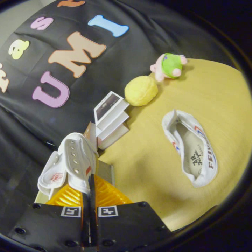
**Question:** Is the surface at x=22, y=190 nearer to the point the photo was taken from than the surface at x=148, y=145? Write 1 for yes and 0 for no.
**Answer:** 0

**Question:** Work out how far the white canvas shoe @ x=70, y=164 is from the surface at x=126, y=81. Report lengths in inches.
**Answer:** 33.6 inches

**Question:** camera to the white canvas shoe @ x=70, y=164 distance pls
Report lengths in inches.
**Answer:** 4.3 inches

**Question:** Kindly provide the distance between the surface at x=117, y=73 and the surface at x=148, y=145. Report lengths in inches.
**Answer:** 26.8 inches

